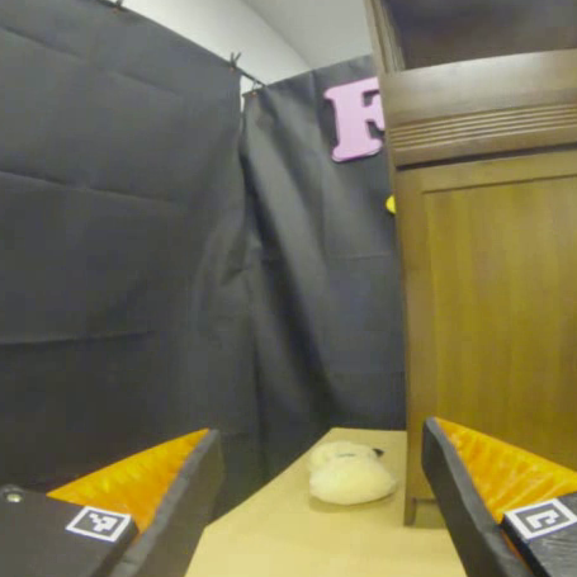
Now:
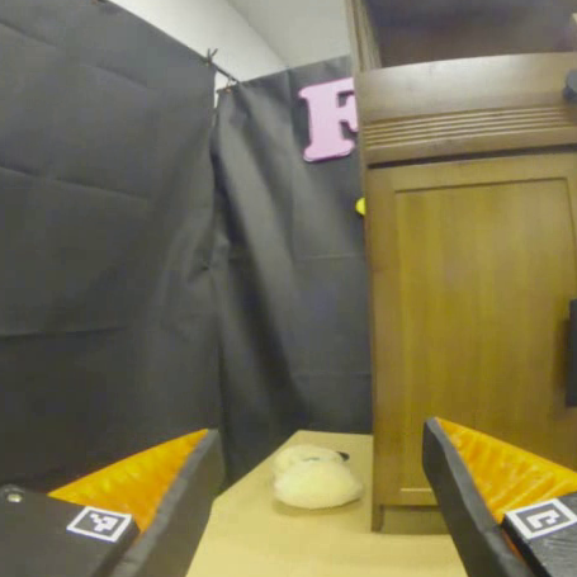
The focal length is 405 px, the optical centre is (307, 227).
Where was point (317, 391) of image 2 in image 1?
[352, 389]
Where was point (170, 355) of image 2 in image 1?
[206, 357]
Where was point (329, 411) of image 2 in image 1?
[364, 408]
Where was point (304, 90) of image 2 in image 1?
[330, 91]
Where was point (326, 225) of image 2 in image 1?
[357, 224]
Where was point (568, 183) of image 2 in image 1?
out of view
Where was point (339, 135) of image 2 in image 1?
[366, 134]
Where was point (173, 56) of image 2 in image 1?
[197, 62]
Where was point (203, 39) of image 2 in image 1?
[226, 44]
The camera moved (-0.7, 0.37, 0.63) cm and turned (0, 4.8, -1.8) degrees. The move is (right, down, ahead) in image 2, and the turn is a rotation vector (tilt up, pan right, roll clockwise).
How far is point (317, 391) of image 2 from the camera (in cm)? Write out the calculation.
Same point in image 1: (352, 389)
Lens distortion: too large to triangulate
Depth by eye ≈ 137.8 cm
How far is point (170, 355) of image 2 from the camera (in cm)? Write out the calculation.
Same point in image 1: (206, 357)
Lens distortion: too large to triangulate
Depth by eye ≈ 118.8 cm
